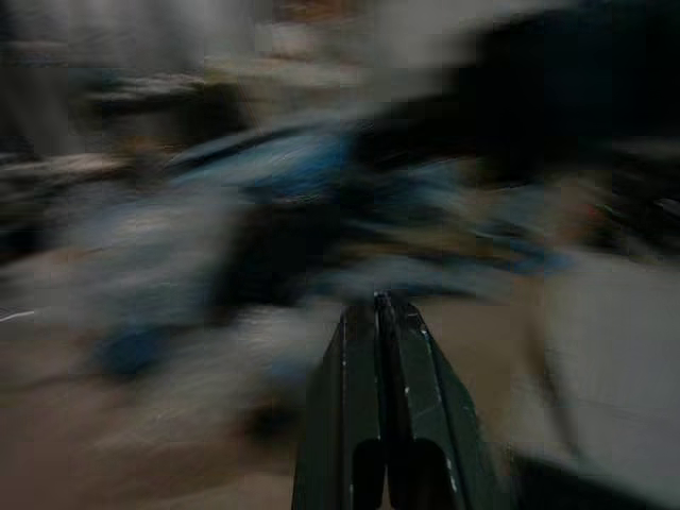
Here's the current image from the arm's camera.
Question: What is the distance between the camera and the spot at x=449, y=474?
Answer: 0.061 meters

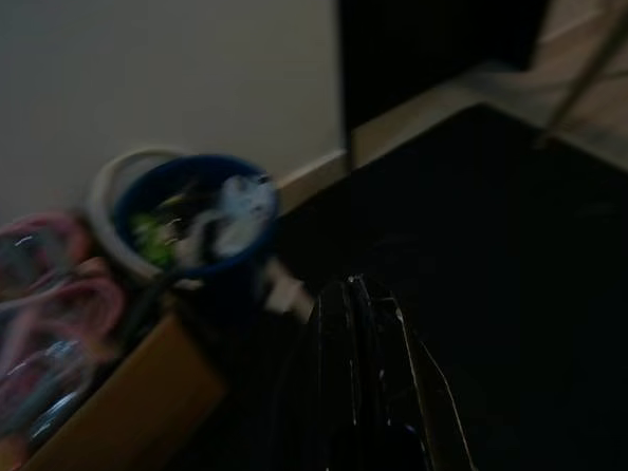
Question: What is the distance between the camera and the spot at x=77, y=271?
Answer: 0.575 meters

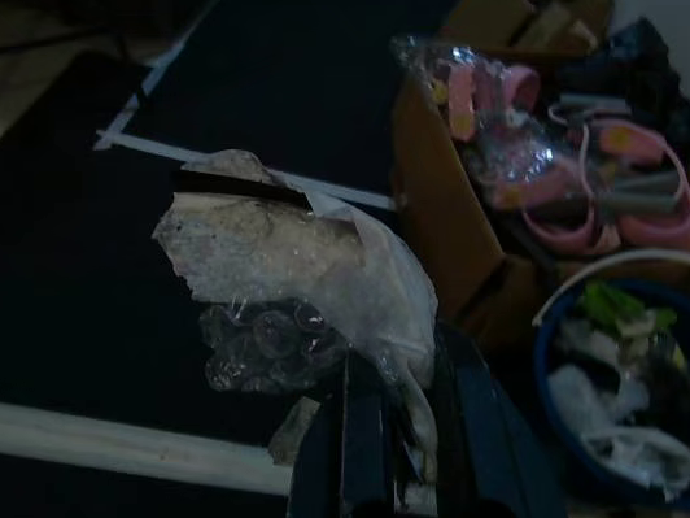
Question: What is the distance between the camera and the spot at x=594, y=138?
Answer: 0.804 meters

